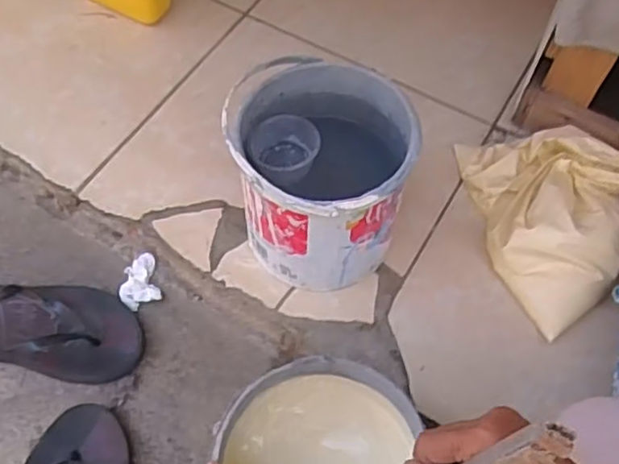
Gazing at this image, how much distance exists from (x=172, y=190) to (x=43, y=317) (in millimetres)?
209

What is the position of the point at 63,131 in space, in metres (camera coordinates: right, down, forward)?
(-0.317, -0.129, 0.828)

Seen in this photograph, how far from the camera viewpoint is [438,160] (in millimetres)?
806

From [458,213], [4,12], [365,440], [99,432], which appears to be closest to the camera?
[365,440]

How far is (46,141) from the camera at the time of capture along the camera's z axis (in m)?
0.818

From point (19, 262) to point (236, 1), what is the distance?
1.618ft

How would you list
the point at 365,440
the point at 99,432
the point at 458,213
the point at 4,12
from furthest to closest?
the point at 4,12, the point at 458,213, the point at 99,432, the point at 365,440

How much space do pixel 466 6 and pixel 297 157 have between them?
41.8cm

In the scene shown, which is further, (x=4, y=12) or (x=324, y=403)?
(x=4, y=12)

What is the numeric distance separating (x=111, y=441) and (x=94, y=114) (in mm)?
419

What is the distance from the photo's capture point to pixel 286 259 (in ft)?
2.240

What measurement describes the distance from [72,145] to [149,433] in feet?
1.222

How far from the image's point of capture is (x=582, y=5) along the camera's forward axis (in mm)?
638

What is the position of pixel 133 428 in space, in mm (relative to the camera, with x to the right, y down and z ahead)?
(-191, 213, 700)

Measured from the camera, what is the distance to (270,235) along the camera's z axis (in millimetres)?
650

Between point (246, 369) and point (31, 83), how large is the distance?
0.482 meters

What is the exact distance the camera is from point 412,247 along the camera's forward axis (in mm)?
746

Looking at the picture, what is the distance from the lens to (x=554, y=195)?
715mm

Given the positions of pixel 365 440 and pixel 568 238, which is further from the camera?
pixel 568 238

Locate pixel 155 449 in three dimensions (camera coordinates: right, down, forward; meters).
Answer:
(-0.164, 0.232, 0.688)

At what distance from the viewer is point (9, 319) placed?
0.741 m

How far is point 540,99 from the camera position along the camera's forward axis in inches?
31.28

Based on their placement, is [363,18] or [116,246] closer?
[116,246]
